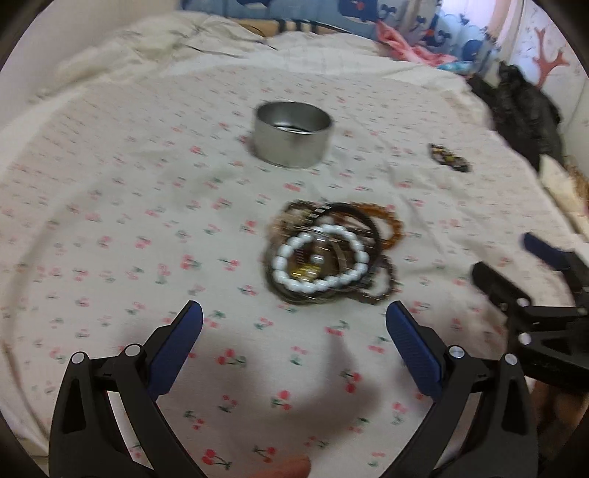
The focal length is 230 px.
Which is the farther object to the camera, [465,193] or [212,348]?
[465,193]

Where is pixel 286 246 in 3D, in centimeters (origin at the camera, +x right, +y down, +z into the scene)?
(-0.5, 0.5, 17.2)

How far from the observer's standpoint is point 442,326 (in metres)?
0.153

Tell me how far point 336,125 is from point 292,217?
0.208 metres

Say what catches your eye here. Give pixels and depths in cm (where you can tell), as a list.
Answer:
- round metal tin (292, 134): 22.2 cm
- white bead bracelet (320, 263)
- dark bead bracelet (449, 157)

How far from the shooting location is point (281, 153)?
245 millimetres

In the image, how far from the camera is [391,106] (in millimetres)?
420

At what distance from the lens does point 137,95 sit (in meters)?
0.350

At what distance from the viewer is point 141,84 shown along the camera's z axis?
0.391 m

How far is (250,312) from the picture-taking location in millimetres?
153

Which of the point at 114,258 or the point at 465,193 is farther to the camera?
the point at 465,193

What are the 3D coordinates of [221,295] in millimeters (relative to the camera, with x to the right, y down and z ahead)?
(-53, 41, 159)

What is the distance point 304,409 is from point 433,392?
0.089m

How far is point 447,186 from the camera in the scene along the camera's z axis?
0.925 ft

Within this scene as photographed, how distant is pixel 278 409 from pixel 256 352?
0.041 metres

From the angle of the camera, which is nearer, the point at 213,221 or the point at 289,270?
the point at 289,270

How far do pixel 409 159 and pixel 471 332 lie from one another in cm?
25.7

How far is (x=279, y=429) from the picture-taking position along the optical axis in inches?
4.10
